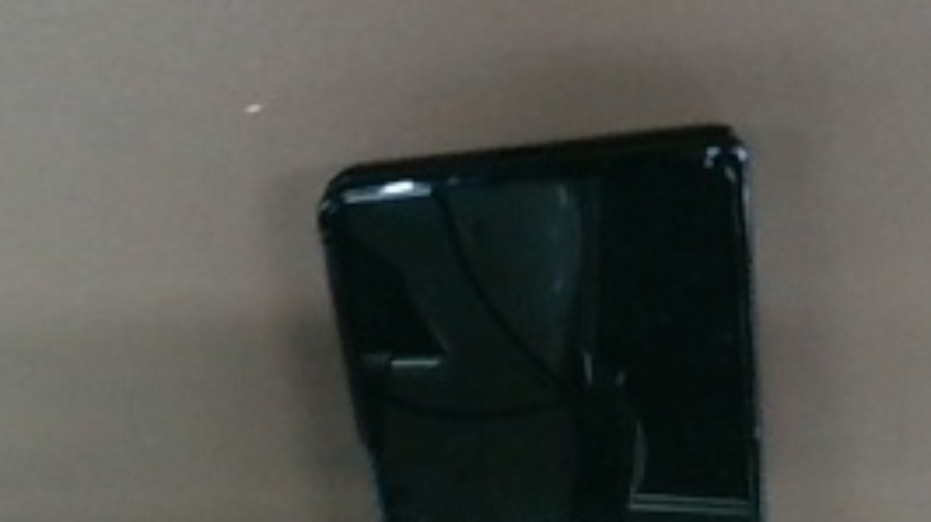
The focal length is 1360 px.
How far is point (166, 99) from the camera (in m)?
0.221
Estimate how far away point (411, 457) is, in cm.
23.8
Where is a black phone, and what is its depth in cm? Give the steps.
Location: (540, 303)
Endpoints: (383, 520), (756, 489)
Size in pixels = sqrt((756 - 383)^2 + (520 - 489)^2) = 374 px
Real size: about 6.7 cm
Depth = focal length * real size / size in pixels = 1360 * 6.7 / 374 = 24.4 cm
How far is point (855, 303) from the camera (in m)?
0.240
